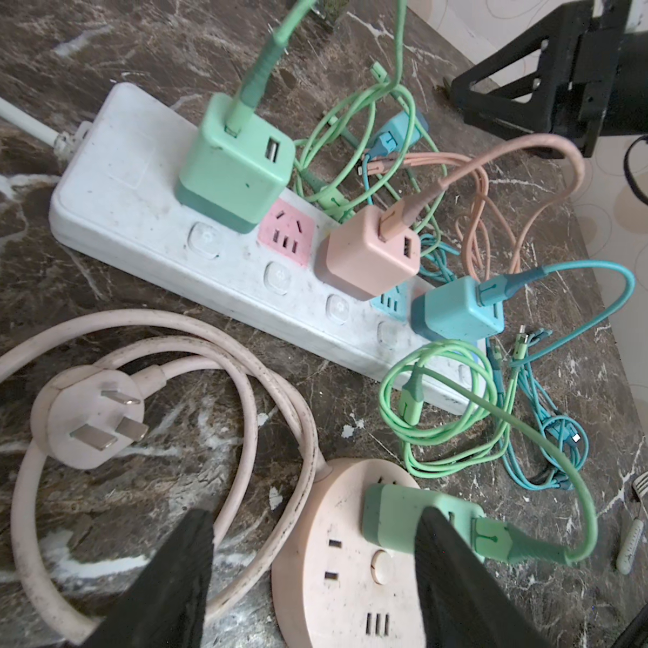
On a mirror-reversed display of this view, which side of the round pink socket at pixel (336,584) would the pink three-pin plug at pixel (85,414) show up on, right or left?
right
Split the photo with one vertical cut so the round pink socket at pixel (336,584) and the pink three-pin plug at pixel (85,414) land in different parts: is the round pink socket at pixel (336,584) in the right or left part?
right
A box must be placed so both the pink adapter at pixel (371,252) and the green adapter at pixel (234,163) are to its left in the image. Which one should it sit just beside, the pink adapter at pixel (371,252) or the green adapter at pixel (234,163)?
the pink adapter
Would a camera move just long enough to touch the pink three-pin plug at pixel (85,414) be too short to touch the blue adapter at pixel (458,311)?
yes
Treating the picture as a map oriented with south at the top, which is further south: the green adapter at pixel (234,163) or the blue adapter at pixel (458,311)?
the green adapter
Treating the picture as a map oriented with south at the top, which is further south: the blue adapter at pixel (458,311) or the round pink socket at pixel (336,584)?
the blue adapter
